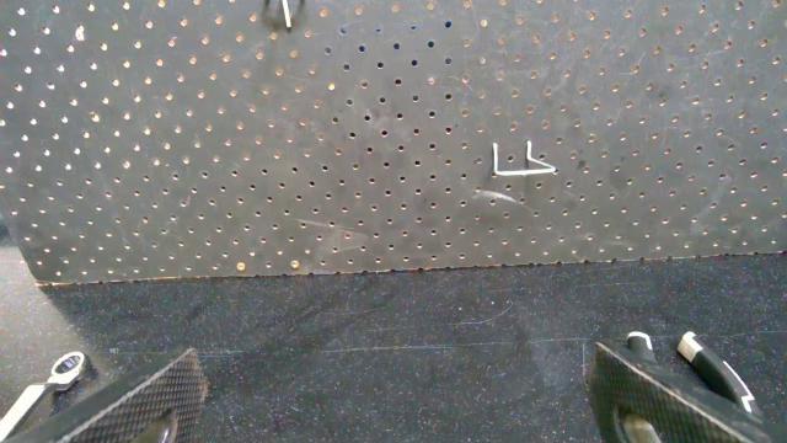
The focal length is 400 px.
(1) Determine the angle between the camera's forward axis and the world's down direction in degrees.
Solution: 60
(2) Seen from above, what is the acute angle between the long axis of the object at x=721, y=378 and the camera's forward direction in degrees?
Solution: 8
